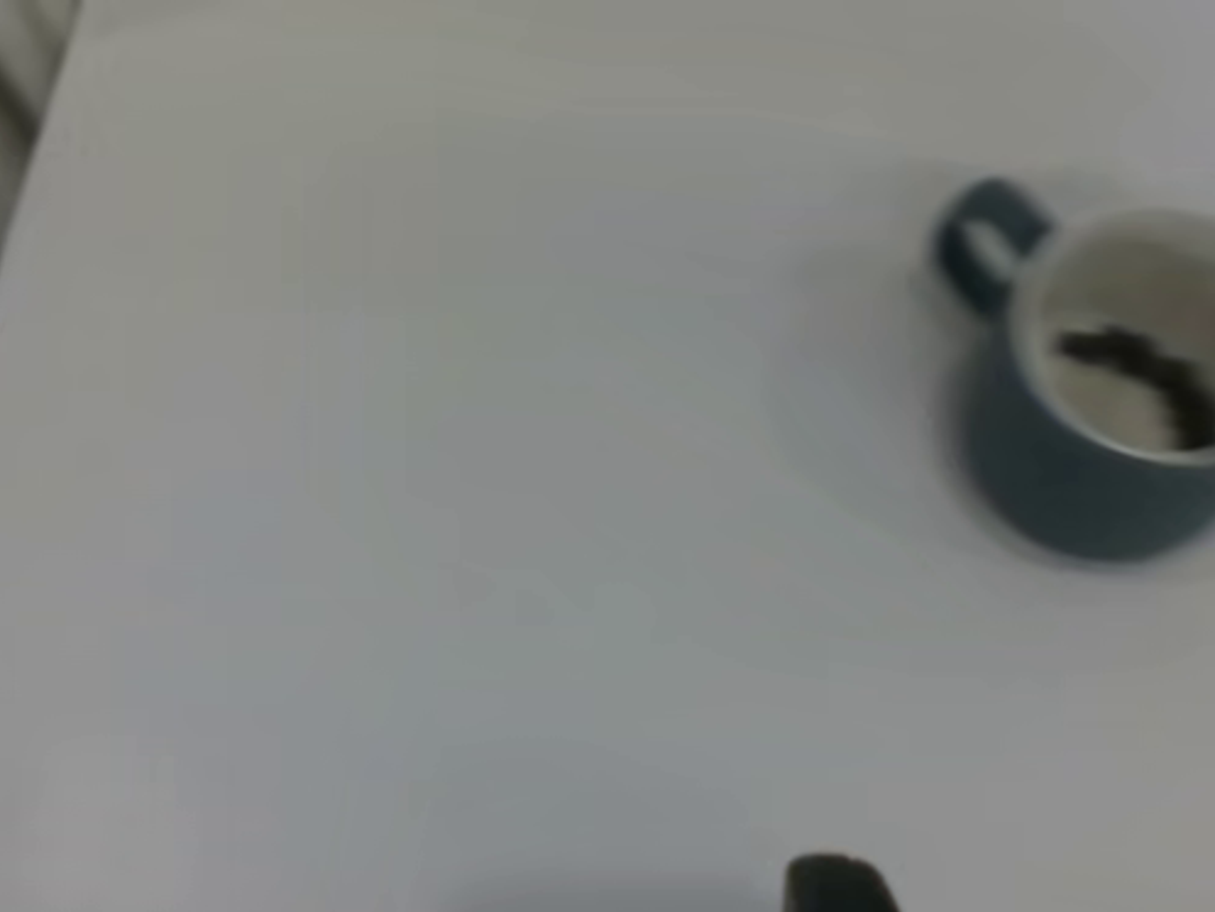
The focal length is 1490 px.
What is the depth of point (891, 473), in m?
0.50
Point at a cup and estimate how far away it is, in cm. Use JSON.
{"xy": [1135, 385], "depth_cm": 46.8}
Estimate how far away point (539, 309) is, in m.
0.53
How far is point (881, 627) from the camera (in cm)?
49.2
